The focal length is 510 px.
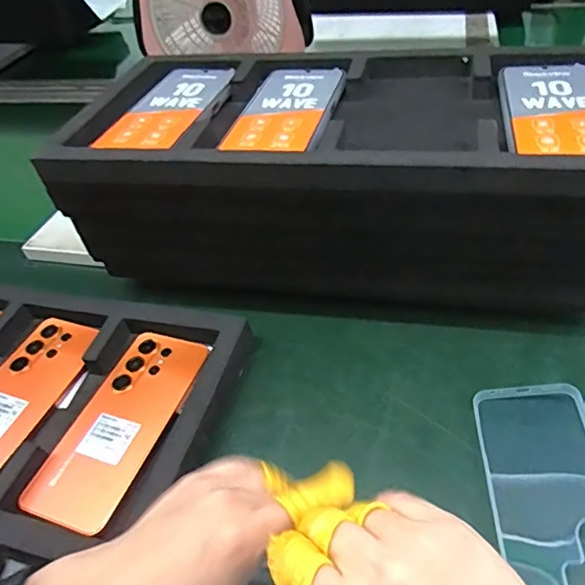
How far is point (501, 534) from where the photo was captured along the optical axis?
335mm

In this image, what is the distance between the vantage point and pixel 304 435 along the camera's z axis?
415 millimetres

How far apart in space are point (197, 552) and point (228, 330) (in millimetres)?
235

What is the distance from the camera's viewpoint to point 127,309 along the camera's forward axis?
504 millimetres

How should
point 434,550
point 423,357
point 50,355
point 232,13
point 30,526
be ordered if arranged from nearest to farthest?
point 434,550, point 30,526, point 423,357, point 50,355, point 232,13

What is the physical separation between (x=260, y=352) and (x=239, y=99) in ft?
0.835

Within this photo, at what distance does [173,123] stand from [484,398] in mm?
356

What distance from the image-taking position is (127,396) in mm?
452

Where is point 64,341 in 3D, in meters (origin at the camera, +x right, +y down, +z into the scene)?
(-0.218, 0.047, 0.507)

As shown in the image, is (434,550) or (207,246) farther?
(207,246)

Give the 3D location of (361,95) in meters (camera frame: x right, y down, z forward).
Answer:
(0.066, -0.186, 0.473)

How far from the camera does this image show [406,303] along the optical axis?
19.47 inches

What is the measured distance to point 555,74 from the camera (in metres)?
0.435

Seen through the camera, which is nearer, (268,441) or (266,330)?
(268,441)

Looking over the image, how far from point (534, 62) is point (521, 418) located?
1.064ft

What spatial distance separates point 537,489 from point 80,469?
0.343 metres

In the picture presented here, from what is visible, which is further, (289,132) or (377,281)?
(377,281)

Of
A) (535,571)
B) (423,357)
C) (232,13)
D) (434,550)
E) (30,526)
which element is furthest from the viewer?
(232,13)

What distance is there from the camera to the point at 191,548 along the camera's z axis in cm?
25.1

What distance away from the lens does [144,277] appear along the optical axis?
0.556 meters

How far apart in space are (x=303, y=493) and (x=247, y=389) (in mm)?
187

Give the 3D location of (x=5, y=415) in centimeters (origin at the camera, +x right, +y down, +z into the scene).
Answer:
(-24.7, 10.6, 45.8)

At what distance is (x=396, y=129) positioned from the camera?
42.3 centimetres
